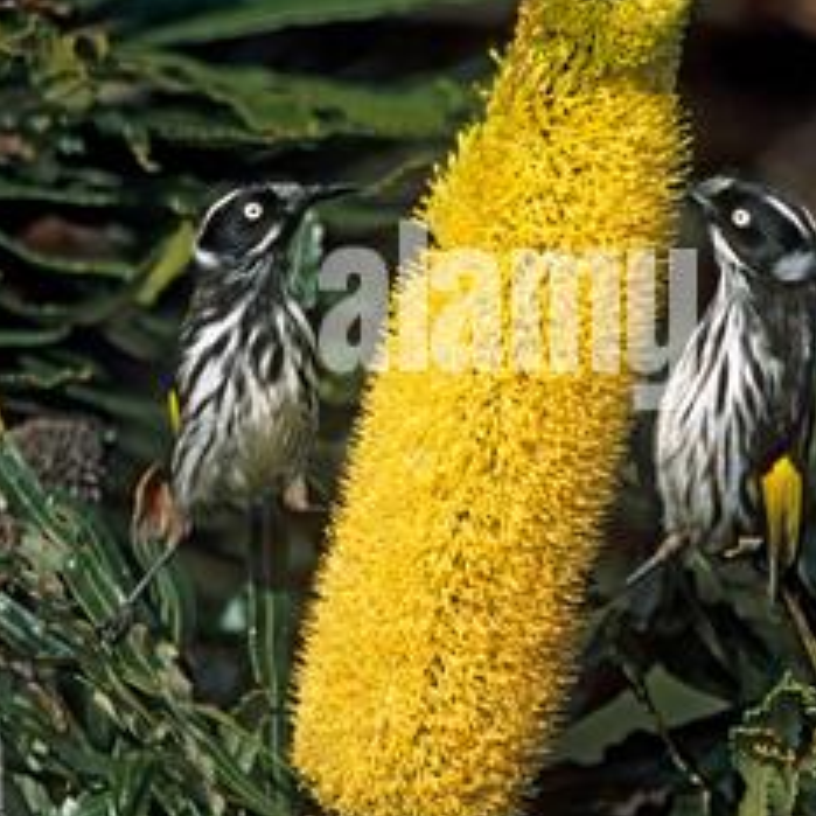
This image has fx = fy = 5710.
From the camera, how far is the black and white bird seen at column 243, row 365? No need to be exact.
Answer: 179 centimeters
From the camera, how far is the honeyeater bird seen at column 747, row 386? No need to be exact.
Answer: 177 centimeters
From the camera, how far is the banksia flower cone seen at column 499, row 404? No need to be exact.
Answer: 165 centimeters
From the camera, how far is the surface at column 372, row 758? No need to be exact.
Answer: 171 centimeters
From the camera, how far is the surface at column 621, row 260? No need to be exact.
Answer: 163 centimeters
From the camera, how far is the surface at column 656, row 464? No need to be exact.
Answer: 179 centimeters
